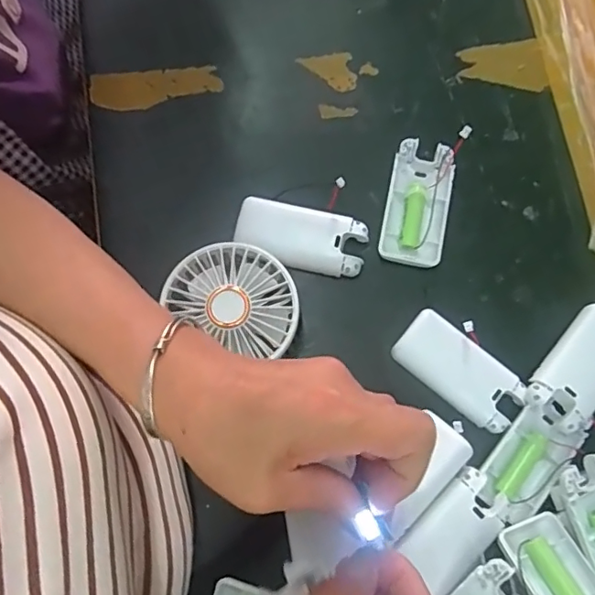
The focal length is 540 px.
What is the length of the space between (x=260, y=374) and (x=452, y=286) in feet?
0.689

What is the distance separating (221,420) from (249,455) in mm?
18

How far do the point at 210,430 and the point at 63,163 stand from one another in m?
0.329

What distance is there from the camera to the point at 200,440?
0.728ft

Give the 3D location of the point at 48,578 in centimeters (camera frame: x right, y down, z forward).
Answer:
(-9.1, 10.3, 20.3)

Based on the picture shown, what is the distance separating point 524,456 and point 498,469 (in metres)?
0.020

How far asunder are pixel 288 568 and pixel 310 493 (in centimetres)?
4.4

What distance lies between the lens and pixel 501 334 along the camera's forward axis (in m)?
0.377

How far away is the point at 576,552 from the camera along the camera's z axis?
1.056ft

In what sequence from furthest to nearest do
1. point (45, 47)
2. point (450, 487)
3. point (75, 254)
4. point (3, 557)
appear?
point (45, 47)
point (450, 487)
point (75, 254)
point (3, 557)

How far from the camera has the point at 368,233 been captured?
0.391 m

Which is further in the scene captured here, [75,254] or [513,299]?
[513,299]

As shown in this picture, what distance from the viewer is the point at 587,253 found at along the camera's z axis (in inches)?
15.56

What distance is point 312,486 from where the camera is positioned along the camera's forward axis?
234 millimetres

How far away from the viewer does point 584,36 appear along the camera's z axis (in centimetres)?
41.6

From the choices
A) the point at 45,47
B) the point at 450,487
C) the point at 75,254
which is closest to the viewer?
the point at 75,254

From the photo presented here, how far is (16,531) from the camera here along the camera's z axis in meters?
0.197

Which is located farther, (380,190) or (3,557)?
(380,190)

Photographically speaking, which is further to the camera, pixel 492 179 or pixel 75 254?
pixel 492 179

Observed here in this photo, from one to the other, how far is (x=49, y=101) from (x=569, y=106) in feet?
1.322

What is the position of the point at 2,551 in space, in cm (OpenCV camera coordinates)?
(-10.1, 8.7, 19.1)

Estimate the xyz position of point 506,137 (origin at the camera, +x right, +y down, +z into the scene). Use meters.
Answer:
(0.165, -0.126, 0.415)

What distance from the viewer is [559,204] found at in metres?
0.405
